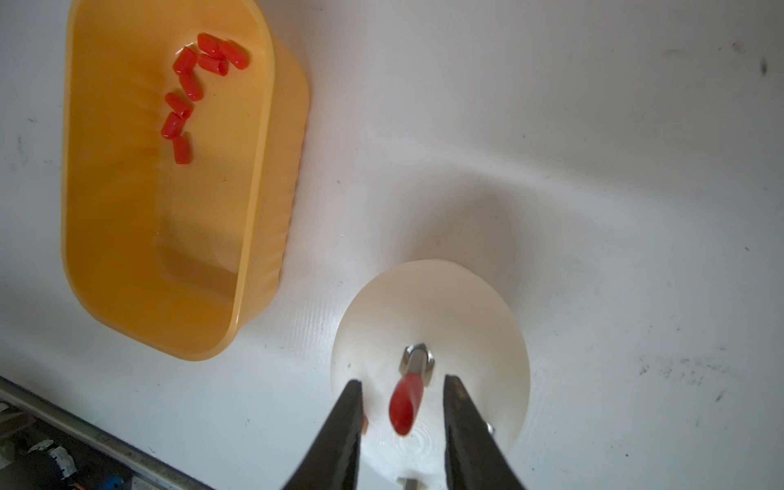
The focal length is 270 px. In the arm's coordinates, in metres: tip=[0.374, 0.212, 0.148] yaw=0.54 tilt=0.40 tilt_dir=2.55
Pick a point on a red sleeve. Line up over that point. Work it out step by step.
Red sleeve: pixel (403, 402)
Where the gripper would land: (400, 396)
Error right in the picture ≈ 0.002 m
Error up in the picture ≈ 0.002 m
Picture right, in the arm's axes = (cos(yaw), sin(yaw)) = (cos(0.54), sin(0.54)) = (0.858, 0.514)
Picture up, in the arm's axes = (-sin(yaw), cos(yaw)) = (-0.514, 0.858)
Move = error right × picture right + error up × picture up = 0.002 × (0.858, 0.514) + 0.002 × (-0.514, 0.858) = (0.001, 0.003) m
Goal = tip + move = (0.374, 0.212) + (0.001, 0.003) = (0.375, 0.215) m
Distance to move = √(0.001² + 0.003²) = 0.003 m
Lined up before the move (within 0.02 m)? 0.003 < 0.02, so yes
